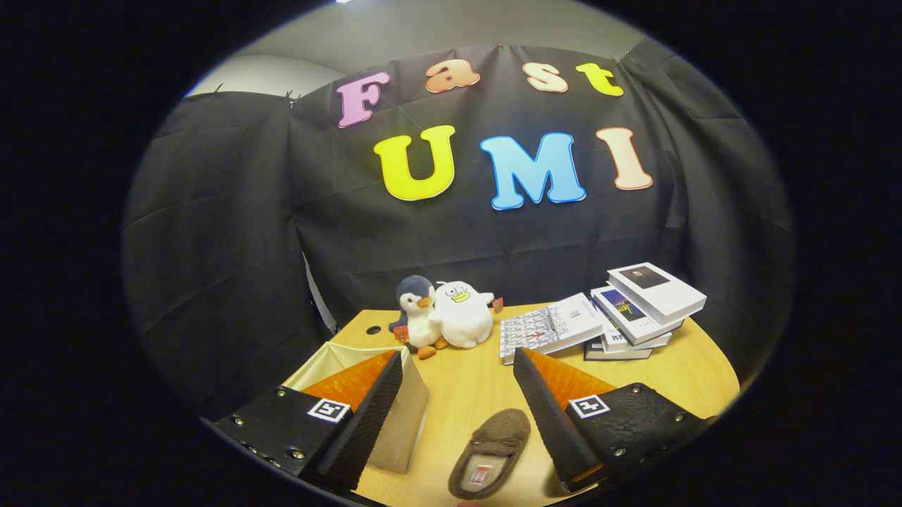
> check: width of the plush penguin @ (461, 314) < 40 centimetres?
Yes.
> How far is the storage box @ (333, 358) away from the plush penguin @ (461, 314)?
~32.1 centimetres
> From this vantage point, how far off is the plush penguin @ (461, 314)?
Estimated at 54.9 centimetres.
